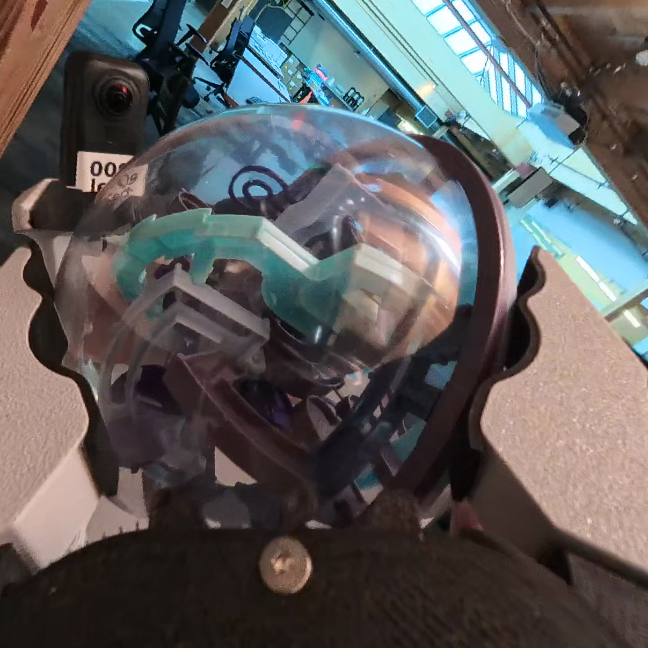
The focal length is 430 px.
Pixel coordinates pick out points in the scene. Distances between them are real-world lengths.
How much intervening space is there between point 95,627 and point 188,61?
3.754 m

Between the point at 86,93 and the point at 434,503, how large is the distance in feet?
0.819

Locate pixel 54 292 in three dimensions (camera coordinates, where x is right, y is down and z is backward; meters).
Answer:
(-0.076, -0.009, -0.114)

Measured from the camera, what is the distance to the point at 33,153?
6.507 feet

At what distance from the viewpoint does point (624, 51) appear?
14.462ft

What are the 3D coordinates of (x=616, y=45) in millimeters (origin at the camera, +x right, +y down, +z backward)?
(3017, -2932, -4414)

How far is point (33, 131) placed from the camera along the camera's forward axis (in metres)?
2.100

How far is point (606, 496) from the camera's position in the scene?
0.225 feet

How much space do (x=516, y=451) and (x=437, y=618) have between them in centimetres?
2.9

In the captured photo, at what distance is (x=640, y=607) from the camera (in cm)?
5.9

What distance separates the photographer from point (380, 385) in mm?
106

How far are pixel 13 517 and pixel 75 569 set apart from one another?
1.5 cm

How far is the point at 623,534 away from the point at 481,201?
79mm

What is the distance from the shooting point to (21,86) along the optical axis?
55.8cm

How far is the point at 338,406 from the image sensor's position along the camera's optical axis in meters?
0.108

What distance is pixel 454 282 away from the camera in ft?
0.355

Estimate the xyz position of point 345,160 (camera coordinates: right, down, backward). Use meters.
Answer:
(0.006, -0.048, -0.119)
